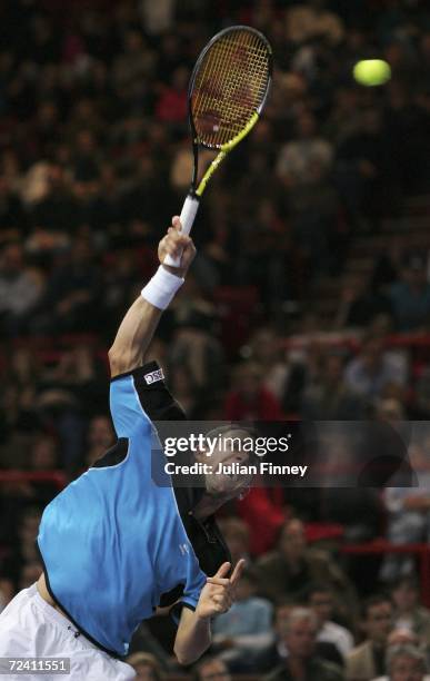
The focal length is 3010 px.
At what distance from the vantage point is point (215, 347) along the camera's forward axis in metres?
25.4

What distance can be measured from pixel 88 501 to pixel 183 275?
96cm

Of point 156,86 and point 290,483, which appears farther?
point 156,86

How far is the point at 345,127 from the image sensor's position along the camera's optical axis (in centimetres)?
2954

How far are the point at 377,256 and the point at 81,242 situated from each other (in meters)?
2.90

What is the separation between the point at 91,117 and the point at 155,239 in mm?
5775

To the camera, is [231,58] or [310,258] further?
[310,258]

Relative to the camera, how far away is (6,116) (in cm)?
3751

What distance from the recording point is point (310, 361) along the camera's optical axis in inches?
973

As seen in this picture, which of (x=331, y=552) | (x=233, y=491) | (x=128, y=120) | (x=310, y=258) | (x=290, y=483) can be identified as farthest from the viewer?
(x=128, y=120)

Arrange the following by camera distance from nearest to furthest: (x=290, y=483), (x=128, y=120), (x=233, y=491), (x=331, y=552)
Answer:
1. (x=233, y=491)
2. (x=290, y=483)
3. (x=331, y=552)
4. (x=128, y=120)

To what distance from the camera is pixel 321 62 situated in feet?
106

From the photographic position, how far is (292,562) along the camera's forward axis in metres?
19.2

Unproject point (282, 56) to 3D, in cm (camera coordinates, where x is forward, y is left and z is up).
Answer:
(3301, -74, 311)

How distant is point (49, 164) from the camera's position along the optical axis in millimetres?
34761

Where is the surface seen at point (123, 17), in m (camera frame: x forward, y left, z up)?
(38.54, 1.17, 4.13)

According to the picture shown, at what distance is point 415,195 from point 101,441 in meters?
8.45

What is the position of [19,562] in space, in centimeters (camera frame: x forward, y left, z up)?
(2102, 137, -155)

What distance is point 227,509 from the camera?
71.8ft

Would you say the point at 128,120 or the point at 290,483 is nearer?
the point at 290,483

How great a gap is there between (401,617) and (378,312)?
789 centimetres

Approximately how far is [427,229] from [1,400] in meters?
5.41

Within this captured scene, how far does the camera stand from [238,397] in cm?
2362
